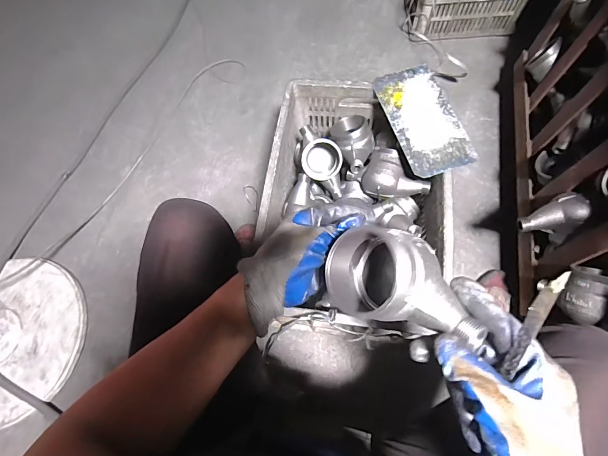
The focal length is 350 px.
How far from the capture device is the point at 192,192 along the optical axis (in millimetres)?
921

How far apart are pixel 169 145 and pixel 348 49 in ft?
2.029

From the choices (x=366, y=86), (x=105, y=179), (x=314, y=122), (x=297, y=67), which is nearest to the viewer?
(x=366, y=86)

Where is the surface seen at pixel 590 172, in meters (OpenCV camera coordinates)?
(0.467, -0.091, 0.584)

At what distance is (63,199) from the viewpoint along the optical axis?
0.929 meters

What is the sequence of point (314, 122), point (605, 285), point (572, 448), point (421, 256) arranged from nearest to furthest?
point (572, 448) < point (421, 256) < point (605, 285) < point (314, 122)

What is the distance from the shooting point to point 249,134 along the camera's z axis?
0.983 meters

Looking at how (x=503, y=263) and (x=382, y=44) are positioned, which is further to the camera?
(x=382, y=44)

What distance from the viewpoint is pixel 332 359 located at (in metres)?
0.767

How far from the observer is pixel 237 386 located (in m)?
0.384

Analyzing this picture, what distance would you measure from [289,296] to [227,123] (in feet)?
2.613

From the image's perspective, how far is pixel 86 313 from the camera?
81.5cm

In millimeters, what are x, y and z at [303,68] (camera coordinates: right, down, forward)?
(-3, -483, 1051)

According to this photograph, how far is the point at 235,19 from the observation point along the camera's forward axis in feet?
3.718

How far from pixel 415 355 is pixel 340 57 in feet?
3.280

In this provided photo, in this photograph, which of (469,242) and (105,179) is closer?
(469,242)

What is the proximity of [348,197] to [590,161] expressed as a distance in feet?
1.343

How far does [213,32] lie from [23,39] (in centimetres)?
60.6

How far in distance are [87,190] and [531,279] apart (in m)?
1.077

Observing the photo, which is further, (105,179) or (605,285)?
(105,179)

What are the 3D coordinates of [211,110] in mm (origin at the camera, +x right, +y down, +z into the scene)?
(-275, -347, 1015)

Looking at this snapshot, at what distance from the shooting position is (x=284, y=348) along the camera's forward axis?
77.8 centimetres

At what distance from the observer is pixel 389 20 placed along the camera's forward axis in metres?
1.118
